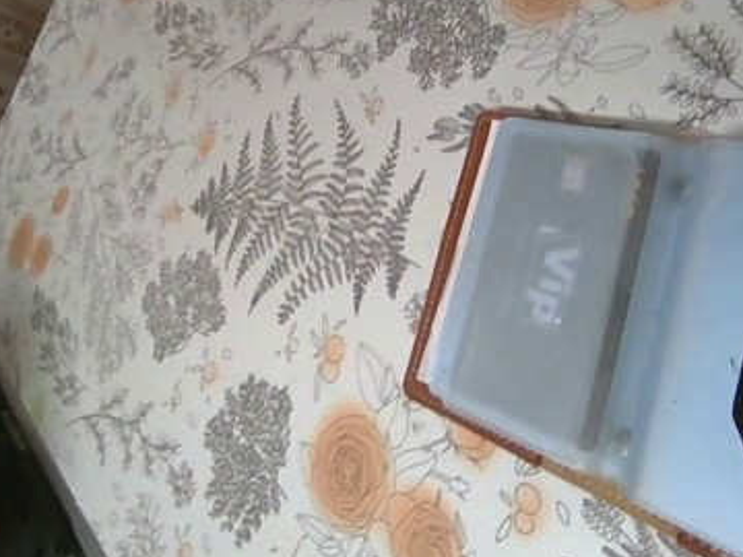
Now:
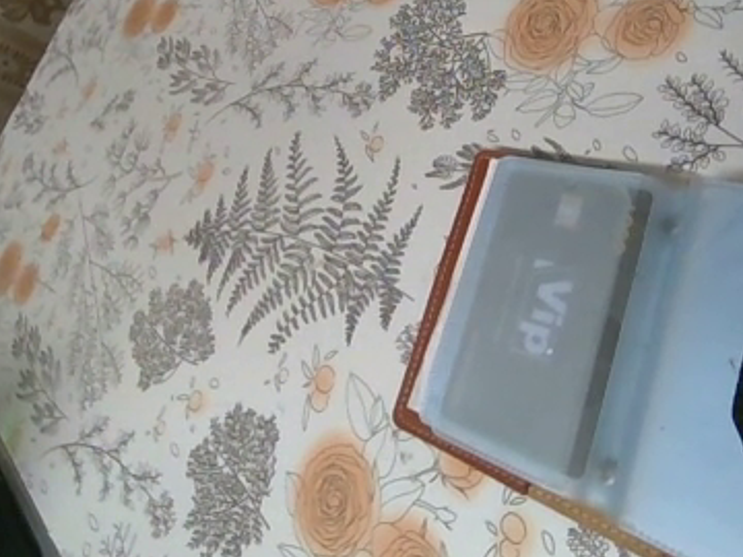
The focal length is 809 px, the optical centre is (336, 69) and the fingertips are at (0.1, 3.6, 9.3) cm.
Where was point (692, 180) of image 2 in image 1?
[702, 139]
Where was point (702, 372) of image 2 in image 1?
[716, 343]
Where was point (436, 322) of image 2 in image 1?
[442, 292]
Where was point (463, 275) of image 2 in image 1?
[468, 243]
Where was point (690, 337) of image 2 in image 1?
[703, 306]
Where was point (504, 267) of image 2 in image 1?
[509, 234]
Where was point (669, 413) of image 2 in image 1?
[682, 387]
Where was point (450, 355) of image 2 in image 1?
[458, 325]
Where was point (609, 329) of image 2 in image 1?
[619, 298]
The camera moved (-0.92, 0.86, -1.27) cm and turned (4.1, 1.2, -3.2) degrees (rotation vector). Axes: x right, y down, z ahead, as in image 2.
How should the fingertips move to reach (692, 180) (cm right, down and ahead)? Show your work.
In image 1: (702, 139)
Lens distortion: small
With the camera's turn undone = (702, 139) rotated by (-4.1, -1.2, 3.2) degrees = (679, 217)
Shift in y = 217 - 180 = 37 px
Pixels from centre = 217 - 69 = 148 px
Depth = (focal length · move down - pixels from centre · move ahead) / shift = (809 · 0.86 - 148 · (-1.27)) / 37 = (695.74 - (-187.96)) / 37 = 883.7 / 37 = 23.9 cm
Right of the camera = (x - centre x) · depth / focal length = (692 - 336) · 23.9 / 809 = 10.5 cm
Down from the camera = (y - centre y) · depth / focal length = (180 - 69) · 23.9 / 809 = 3.3 cm
Offset = (right, down, depth) - fingertips = (10.5, 3.3, 23.9) - (0.1, 3.6, 9.3) = (10.4, -0.3, 14.6) cm
Between the fingers? no
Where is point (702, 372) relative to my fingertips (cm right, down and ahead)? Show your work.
In image 1: (716, 343)
Lens distortion: small
With the camera's turn undone = (716, 343) rotated by (-4.1, -1.2, 3.2) degrees = (688, 427)
Shift in y = 427 - 372 = 55 px
Pixels from centre = 427 - 69 = 358 px
Depth = (focal length · move down - pixels from centre · move ahead) / shift = (809 · 0.86 - 358 · (-1.27)) / 55 = (695.74 - (-454.66)) / 55 = 1150.4 / 55 = 20.9 cm
Right of the camera ≈ 9.6 cm
Down from the camera ≈ 7.9 cm
Offset = (right, down, depth) - fingertips = (9.6, 7.9, 20.9) - (0.1, 3.6, 9.3) = (9.5, 4.3, 11.6) cm
Between the fingers? no
